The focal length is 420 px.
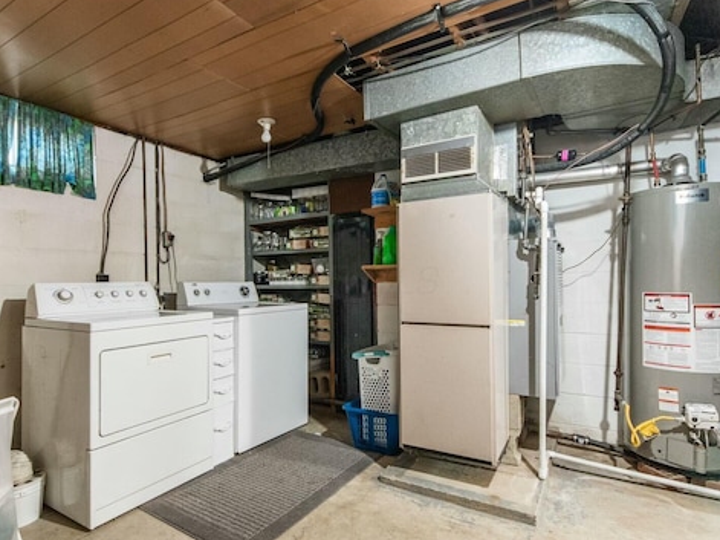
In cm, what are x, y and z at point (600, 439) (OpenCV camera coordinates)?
(156, 111, 283)

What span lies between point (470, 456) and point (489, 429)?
0.62ft

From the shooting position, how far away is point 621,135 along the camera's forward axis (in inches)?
100

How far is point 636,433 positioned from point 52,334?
10.4ft

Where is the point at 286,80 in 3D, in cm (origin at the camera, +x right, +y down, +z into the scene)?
(-42, -108, 242)

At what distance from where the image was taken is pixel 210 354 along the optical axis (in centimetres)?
250

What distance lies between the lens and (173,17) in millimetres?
1817

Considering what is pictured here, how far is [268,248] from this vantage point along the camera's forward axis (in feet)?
13.8

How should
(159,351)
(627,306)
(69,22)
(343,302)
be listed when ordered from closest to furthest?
(69,22) → (159,351) → (627,306) → (343,302)

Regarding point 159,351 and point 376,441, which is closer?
point 159,351

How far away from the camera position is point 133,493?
206 cm

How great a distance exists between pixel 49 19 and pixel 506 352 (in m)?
2.76

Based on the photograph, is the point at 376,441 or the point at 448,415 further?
the point at 376,441

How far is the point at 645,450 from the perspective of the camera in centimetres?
243

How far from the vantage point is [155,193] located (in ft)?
11.1

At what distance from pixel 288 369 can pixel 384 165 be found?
1711mm

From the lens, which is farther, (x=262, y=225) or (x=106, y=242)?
(x=262, y=225)

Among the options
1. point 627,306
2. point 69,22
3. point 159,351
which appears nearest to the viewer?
point 69,22

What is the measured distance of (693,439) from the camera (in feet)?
7.55

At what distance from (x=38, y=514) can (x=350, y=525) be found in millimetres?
1528

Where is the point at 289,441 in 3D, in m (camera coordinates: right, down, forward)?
(-0.51, 1.22, 2.97)

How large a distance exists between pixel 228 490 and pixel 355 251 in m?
2.10

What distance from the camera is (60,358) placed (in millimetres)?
2028
